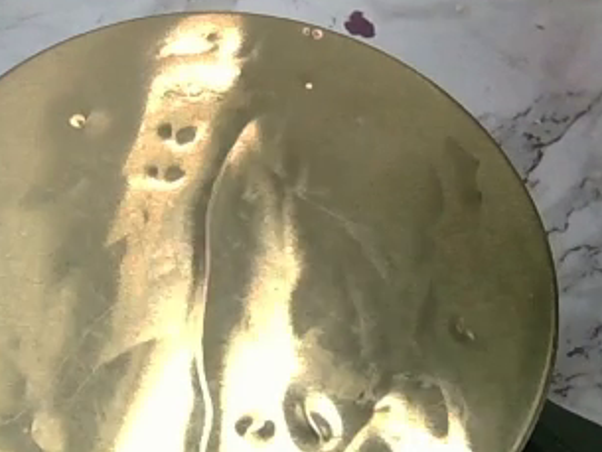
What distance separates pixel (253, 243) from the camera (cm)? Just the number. 9
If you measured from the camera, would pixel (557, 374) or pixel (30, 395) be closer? pixel (30, 395)
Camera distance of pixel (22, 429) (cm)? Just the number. 8
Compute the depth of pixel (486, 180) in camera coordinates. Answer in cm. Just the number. 10
